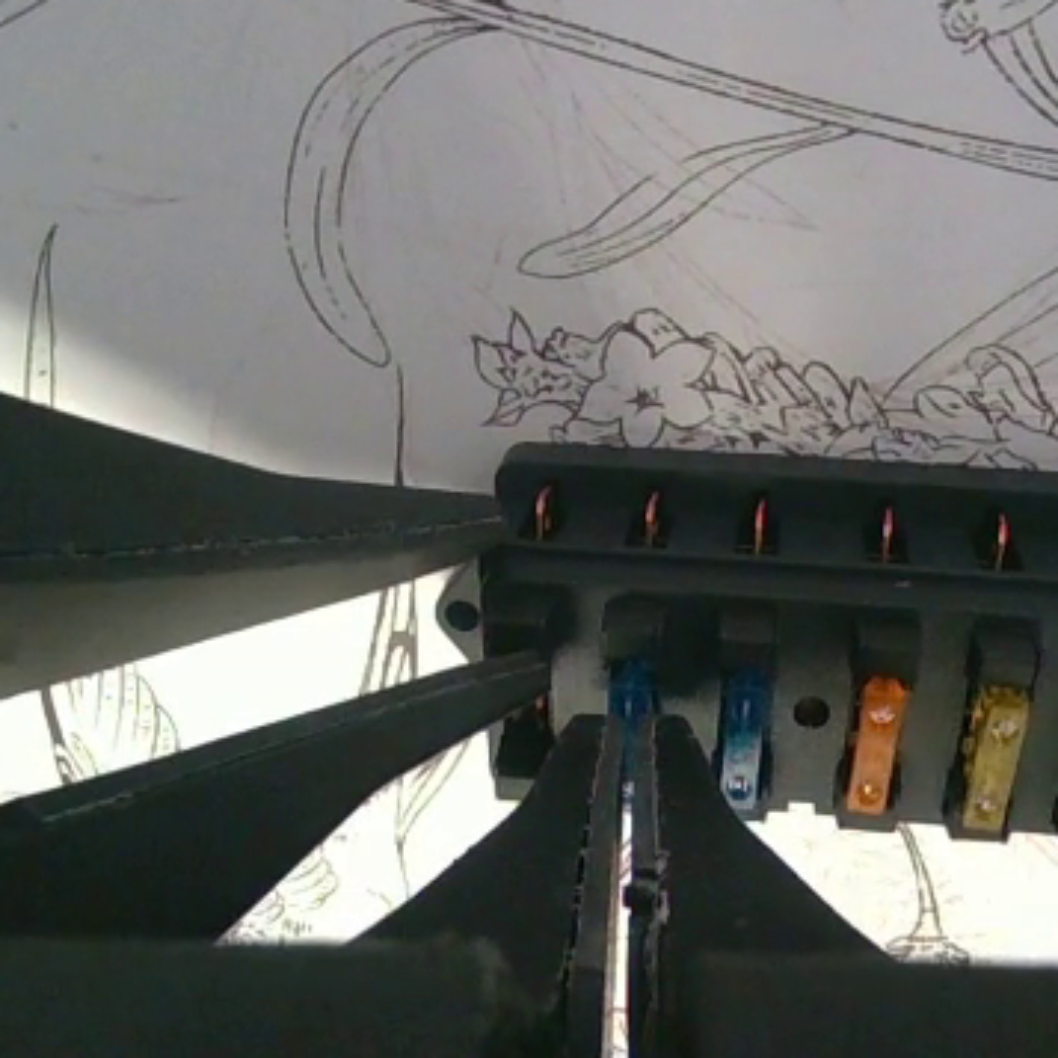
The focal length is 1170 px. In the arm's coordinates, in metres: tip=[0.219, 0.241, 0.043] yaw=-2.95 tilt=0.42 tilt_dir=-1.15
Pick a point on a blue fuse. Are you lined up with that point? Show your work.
Blue fuse: at (745, 691)
Spot straight below the gripper: (609, 689)
Error right in the picture ≈ 0.019 m
Error up in the picture ≈ 0.002 m
Picture right, in the arm's axes = (cos(yaw), sin(yaw)) = (cos(-2.95), sin(-2.95)) = (-0.982, -0.190)
Picture up, in the arm's axes = (-sin(yaw), cos(yaw)) = (0.190, -0.982)
Move = error right × picture right + error up × picture up = 0.019 × (-0.982, -0.190) + 0.002 × (0.190, -0.982) = (-0.018, -0.006) m
Target = tip + move = (0.219, 0.241) + (-0.018, -0.006) = (0.201, 0.235) m
Distance to move = √((-0.018)² + (-0.006)²) = 0.019 m
Lined up (within 0.02 m)? 0.019 < 0.02, so yes
